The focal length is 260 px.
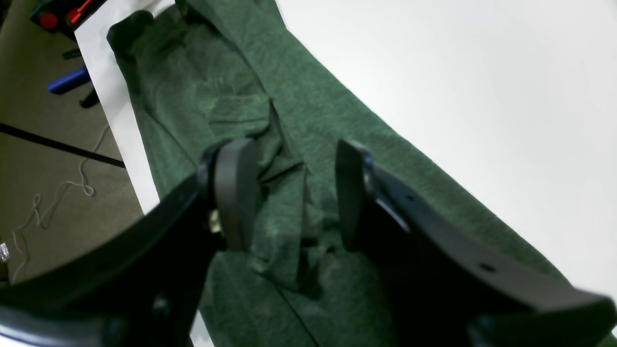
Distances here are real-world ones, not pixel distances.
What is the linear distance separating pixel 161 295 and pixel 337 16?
243mm

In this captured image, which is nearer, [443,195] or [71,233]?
[443,195]

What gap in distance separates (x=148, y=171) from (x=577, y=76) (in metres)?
0.344

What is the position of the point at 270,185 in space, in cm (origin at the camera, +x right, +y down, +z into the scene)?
(-2.7, 0.8, 19.1)

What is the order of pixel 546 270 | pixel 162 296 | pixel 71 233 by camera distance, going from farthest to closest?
1. pixel 71 233
2. pixel 546 270
3. pixel 162 296

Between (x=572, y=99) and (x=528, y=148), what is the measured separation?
0.142 feet

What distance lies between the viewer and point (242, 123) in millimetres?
217

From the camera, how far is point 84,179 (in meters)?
1.316

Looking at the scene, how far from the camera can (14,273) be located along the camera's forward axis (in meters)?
1.309

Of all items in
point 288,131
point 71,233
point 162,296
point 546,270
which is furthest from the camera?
point 71,233

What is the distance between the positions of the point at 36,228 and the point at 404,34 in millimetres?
1897

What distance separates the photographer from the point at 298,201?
17.9 cm

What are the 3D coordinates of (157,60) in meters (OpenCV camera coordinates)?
(-0.156, -0.119, 0.273)

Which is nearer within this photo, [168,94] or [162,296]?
[162,296]

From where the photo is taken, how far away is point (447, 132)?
0.185 m

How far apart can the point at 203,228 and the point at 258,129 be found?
5.33 inches

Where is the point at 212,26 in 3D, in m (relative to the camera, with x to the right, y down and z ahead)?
(-0.094, -0.146, 0.261)

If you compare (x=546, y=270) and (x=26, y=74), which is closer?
(x=546, y=270)

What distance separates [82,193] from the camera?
4.262ft

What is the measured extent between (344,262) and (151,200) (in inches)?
7.20

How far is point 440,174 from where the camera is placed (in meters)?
0.173

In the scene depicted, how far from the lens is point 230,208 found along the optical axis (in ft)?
0.274

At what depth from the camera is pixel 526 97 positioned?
177mm
